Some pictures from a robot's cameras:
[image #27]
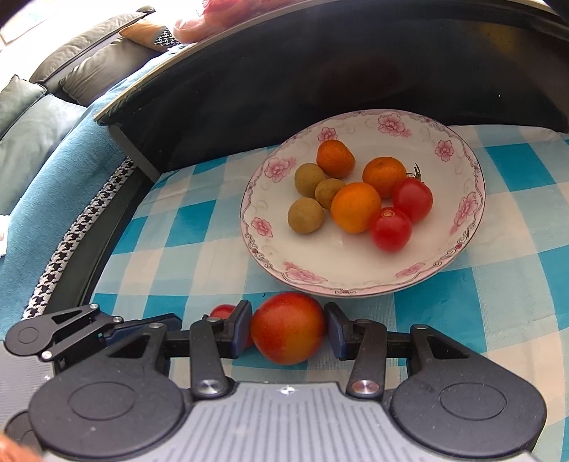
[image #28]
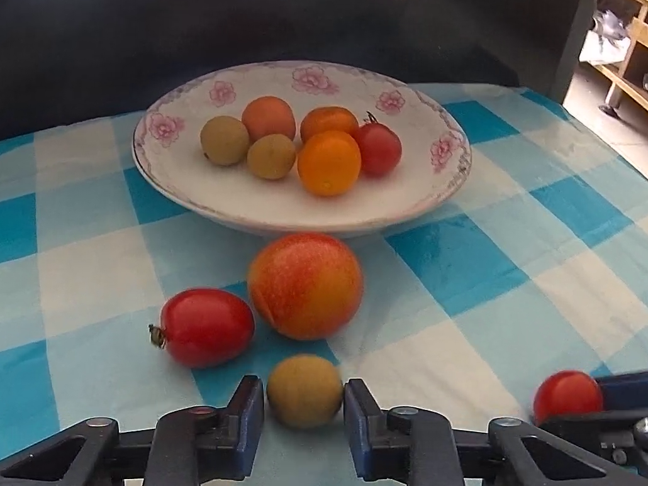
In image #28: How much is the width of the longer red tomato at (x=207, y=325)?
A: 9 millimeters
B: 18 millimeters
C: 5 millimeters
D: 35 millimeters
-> D
